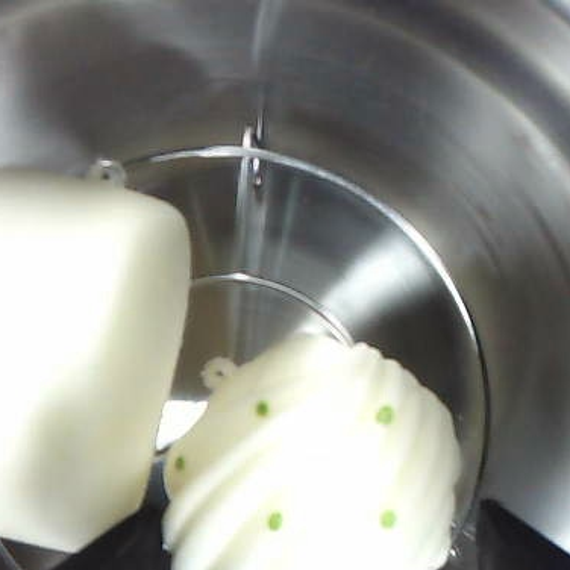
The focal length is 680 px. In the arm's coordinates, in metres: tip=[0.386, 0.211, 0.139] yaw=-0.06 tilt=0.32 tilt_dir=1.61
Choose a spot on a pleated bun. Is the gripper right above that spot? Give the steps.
Pleated bun: pixel (314, 531)
Going straight down, the gripper lands at: (323, 525)
Gap right in the picture: about -0.001 m
Gap up in the picture: about 0.004 m
Picture right, in the arm's axes = (cos(yaw), sin(yaw)) = (cos(-0.06), sin(-0.06)) = (0.998, -0.060)
Picture up, in the arm's axes = (-sin(yaw), cos(yaw)) = (0.060, 0.998)
Move = gap right * picture right + gap up * picture up = -0.001 * (0.998, -0.060) + 0.004 * (0.060, 0.998) = (-0.001, 0.004) m
Target = tip + move = (0.386, 0.211) + (-0.001, 0.004) = (0.385, 0.215) m
Distance to move = sqrt((-0.001)^2 + 0.004^2) = 0.004 m
Lined up (within 0.02 m)? 0.004 < 0.02, so yes
